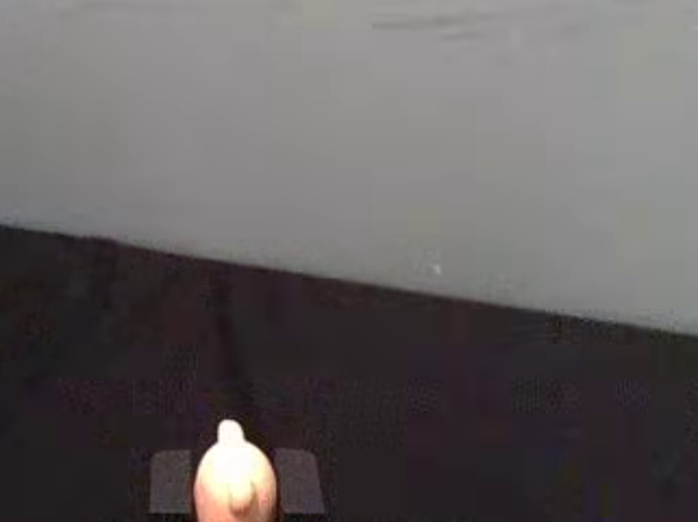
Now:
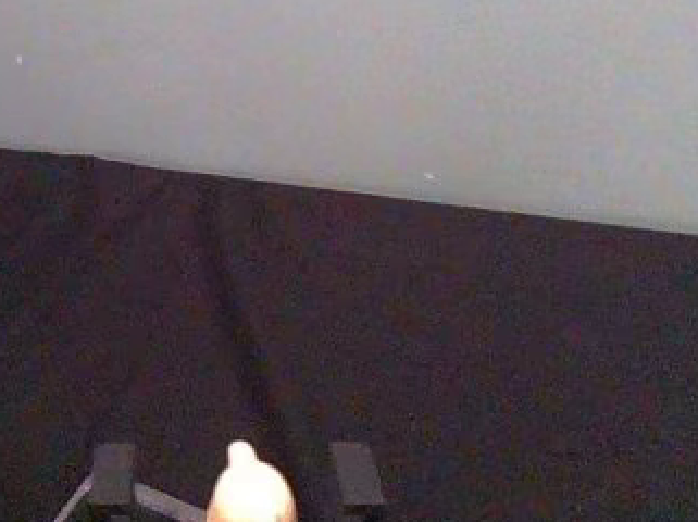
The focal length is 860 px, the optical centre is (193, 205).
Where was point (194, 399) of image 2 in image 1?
hidden
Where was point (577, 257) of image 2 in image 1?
[581, 354]
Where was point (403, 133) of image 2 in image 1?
[412, 228]
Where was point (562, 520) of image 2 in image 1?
out of view
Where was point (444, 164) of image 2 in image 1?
[452, 258]
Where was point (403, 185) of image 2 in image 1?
[412, 278]
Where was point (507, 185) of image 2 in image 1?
[513, 281]
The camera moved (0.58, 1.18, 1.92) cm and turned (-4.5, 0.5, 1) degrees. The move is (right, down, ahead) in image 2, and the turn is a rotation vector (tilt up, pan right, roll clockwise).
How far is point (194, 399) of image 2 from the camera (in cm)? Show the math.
Same point in image 1: hidden, so can't triangulate
Estimated depth ≈ 39.3 cm
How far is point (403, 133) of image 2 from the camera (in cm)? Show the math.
Same point in image 1: (412, 228)
Lens distortion: small
Without the rotation = (412, 228) rotated by (4.5, -0.5, -1) degrees = (404, 157)
Shift in y = 157 − 133 = 24 px
Pixels from centre = 157 − 205 = -48 px
Depth = (focal length × move down − pixels from centre × move ahead) ÷ shift = (860 × 1.18 − (-48) × 1.92) ÷ 24 = (1014.8 − (-92.16)) ÷ 24 = 1106.96 ÷ 24 = 46.1 cm
